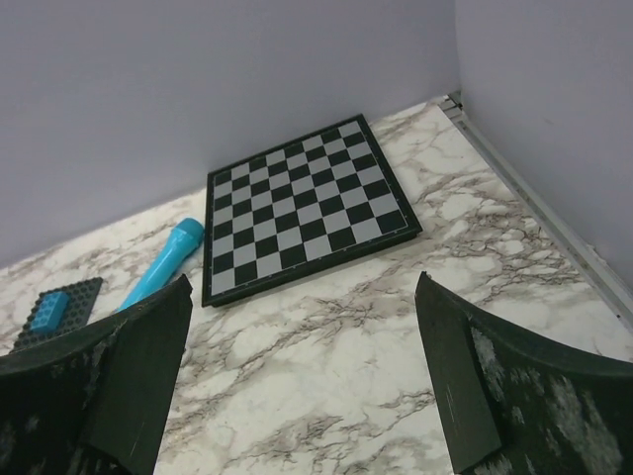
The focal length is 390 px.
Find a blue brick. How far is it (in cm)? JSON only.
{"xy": [51, 309], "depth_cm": 62.1}
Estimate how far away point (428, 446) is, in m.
0.36
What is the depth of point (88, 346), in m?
0.09
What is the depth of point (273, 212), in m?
0.62
